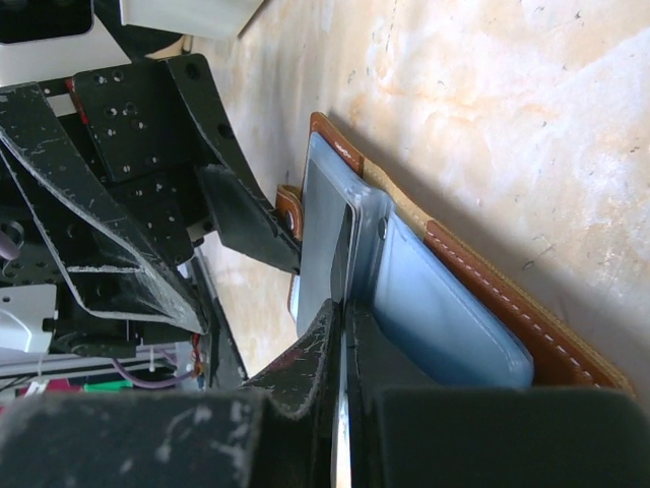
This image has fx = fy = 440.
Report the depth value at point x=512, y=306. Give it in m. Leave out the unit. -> 0.08
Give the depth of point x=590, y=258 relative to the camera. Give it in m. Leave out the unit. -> 0.08
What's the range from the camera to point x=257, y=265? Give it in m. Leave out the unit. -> 0.31
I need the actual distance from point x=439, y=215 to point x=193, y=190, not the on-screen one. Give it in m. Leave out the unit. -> 0.16
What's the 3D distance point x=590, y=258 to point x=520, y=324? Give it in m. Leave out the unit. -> 0.02
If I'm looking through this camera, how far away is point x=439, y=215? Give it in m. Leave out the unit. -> 0.12
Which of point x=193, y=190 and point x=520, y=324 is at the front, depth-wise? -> point x=520, y=324
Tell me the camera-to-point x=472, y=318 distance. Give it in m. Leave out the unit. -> 0.09
